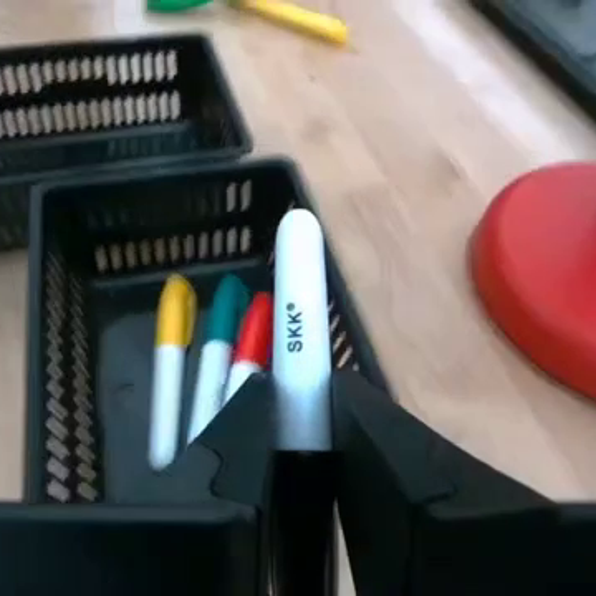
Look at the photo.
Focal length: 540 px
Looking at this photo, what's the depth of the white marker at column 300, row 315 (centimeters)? The white marker at column 300, row 315 sits about 10.2 cm away.
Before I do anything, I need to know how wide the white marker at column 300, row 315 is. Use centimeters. It measures about 1.0 cm.
